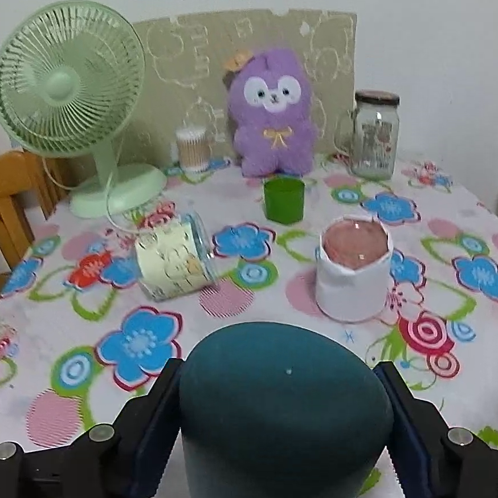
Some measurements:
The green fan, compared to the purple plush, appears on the left side in the image.
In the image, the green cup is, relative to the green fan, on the right.
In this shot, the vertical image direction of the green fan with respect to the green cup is up.
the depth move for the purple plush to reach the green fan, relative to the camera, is closer
